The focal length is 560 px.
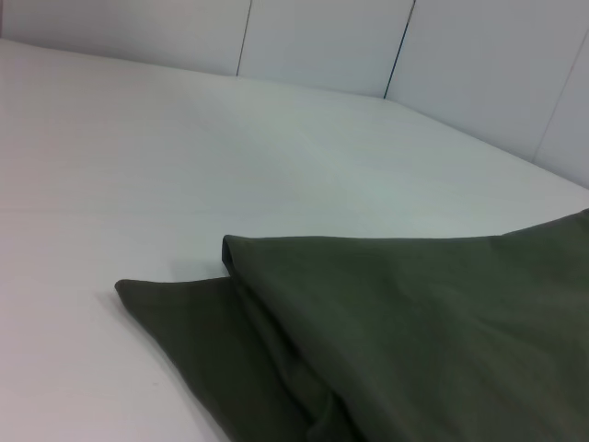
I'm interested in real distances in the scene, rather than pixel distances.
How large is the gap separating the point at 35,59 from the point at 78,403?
68.5cm

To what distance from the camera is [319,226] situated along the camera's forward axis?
47.5 centimetres

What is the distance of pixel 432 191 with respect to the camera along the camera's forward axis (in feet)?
2.175

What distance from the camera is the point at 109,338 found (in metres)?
0.276

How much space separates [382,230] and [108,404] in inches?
12.58

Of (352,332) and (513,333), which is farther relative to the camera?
(513,333)

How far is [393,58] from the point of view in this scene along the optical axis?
123.9 centimetres

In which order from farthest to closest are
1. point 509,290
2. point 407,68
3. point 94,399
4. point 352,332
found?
1. point 407,68
2. point 509,290
3. point 352,332
4. point 94,399

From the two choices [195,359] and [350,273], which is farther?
[350,273]

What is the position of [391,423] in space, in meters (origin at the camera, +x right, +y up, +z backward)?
(0.039, -0.075, -0.213)

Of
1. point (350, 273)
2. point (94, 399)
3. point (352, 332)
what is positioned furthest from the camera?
point (350, 273)

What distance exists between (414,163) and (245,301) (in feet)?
1.697

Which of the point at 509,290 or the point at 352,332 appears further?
the point at 509,290

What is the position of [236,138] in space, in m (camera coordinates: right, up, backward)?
(-0.061, 0.104, -0.673)

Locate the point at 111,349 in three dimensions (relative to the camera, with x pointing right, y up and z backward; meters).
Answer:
(-0.084, -0.059, -0.269)

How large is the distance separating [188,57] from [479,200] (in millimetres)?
573

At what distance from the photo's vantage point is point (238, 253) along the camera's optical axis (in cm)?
32.5

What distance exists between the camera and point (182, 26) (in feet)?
3.154

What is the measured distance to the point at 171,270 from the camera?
351mm

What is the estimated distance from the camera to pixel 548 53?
38.36 inches

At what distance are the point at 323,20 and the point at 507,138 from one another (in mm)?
417

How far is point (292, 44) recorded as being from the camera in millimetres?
1088

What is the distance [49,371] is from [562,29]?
98.7 cm
